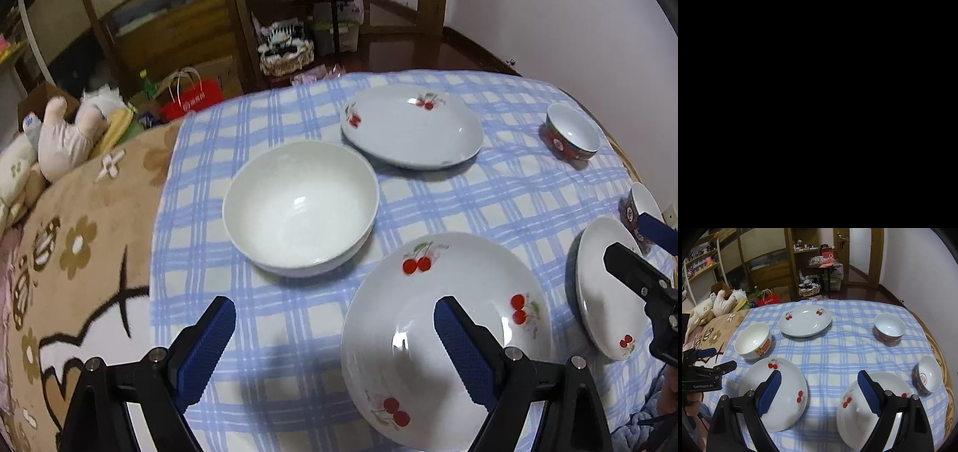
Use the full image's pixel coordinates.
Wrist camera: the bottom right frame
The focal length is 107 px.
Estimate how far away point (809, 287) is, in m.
1.188
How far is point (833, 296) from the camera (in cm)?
144.4
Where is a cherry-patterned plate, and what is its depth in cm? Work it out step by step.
Location: (805, 321)
Endpoints: (778, 327), (831, 313)
Size in the image = √((831 - 778)² + (327 - 313)²) = 55 px
Real size ≈ 18.9 cm
Distance from the camera = focal length × real size / size in the image = 107 × 18.9 / 55 = 36.8 cm
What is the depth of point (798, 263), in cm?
111.2
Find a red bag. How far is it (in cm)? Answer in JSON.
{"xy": [768, 300], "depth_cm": 92.4}
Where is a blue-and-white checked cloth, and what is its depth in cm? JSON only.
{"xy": [837, 348], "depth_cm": 28.7}
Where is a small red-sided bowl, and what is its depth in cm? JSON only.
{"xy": [889, 327], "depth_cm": 30.4}
